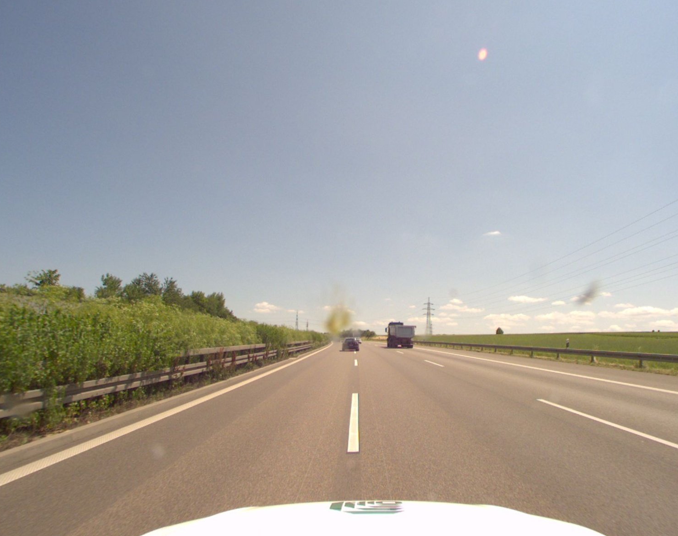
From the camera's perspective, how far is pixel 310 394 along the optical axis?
39.1 ft

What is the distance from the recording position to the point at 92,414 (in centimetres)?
824

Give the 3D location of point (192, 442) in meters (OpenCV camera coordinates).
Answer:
(-2.20, 2.60, 6.48)

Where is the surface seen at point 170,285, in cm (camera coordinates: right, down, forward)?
(-2862, 321, 7729)

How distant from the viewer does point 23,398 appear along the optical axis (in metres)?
6.46

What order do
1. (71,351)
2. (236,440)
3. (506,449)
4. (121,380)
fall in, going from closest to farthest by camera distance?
(506,449) < (236,440) < (71,351) < (121,380)

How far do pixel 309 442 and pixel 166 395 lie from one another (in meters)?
6.18

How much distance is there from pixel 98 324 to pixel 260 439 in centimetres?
457

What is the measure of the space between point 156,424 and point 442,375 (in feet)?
38.5

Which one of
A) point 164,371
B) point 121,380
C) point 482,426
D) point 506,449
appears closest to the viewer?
point 506,449

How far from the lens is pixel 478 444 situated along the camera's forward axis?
234 inches

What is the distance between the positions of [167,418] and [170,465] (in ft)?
11.6

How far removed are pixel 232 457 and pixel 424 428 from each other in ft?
10.7

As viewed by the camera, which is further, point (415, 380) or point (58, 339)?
point (415, 380)

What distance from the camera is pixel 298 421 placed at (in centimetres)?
797

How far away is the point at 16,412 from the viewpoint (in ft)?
20.9

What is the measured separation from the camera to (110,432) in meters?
7.41

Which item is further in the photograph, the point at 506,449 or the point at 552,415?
the point at 552,415

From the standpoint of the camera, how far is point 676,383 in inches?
521

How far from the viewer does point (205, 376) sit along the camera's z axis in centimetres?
1375

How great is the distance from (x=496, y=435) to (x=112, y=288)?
65.8 meters

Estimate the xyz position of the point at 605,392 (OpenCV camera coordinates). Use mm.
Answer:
(7184, 3283, 11240)
